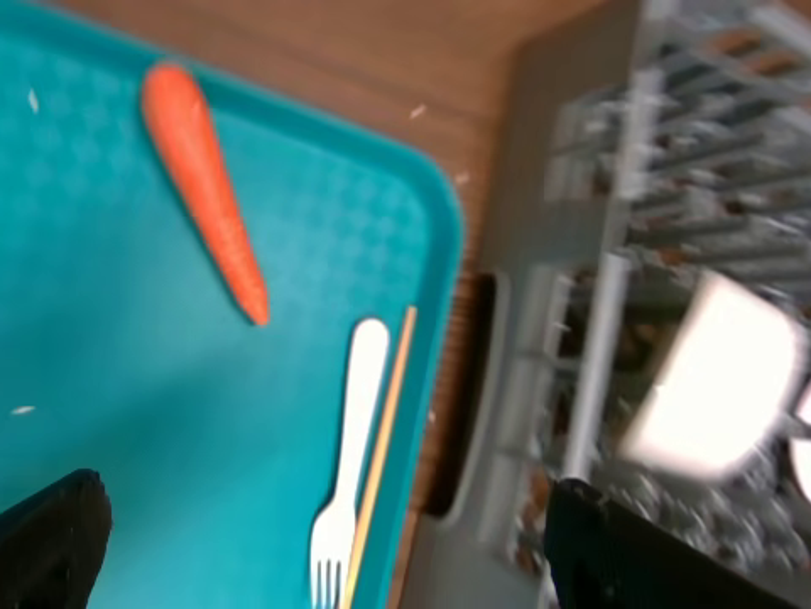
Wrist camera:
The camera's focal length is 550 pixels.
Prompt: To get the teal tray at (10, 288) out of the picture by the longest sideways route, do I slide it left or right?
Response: right

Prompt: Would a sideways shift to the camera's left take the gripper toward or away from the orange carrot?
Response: toward

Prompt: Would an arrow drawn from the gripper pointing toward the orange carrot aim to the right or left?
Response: left

